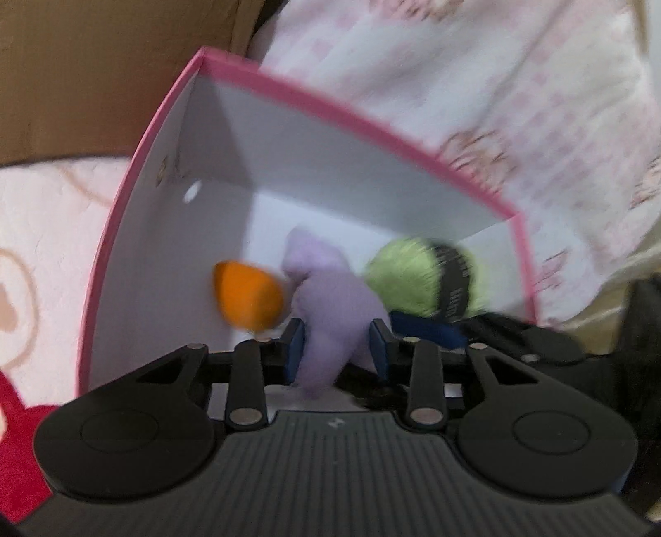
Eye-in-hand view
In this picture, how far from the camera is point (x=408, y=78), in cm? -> 19.5 cm.
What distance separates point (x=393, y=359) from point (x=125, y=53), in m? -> 0.223 m.
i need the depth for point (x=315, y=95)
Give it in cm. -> 15.9 cm.
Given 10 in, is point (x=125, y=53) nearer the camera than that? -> Yes.
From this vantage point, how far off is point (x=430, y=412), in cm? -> 6.2 cm.
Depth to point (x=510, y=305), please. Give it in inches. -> 9.7 in.
